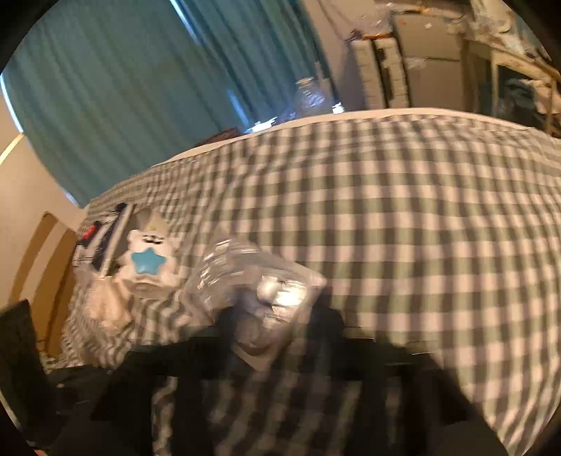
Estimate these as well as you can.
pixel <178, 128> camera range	1207 mm
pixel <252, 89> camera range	1614 mm
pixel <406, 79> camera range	851 mm
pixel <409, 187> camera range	112 mm
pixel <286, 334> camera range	100 mm
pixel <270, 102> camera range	1700 mm
